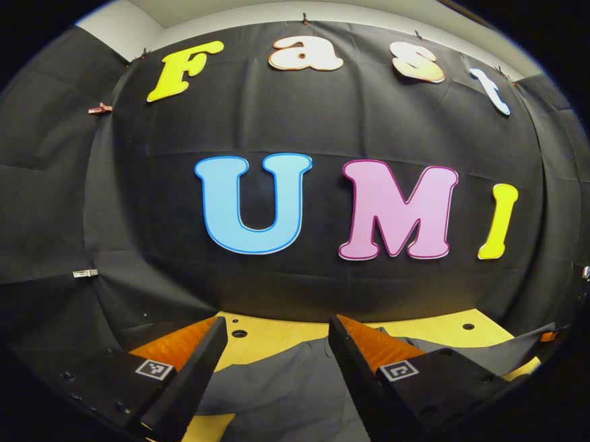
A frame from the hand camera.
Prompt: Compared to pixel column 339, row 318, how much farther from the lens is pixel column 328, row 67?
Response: My estimate is 36.7 centimetres.

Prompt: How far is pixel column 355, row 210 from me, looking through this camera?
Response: Around 55.1 centimetres.

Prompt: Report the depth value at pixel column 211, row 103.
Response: 54.3 centimetres, roughly.

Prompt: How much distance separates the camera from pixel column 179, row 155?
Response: 57.4 centimetres.

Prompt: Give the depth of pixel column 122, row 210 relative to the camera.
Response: The depth is 60.9 centimetres.

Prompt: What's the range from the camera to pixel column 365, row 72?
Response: About 48.5 centimetres.

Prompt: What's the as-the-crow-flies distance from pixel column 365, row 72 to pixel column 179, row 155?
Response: Roughly 65.1 centimetres in a straight line.

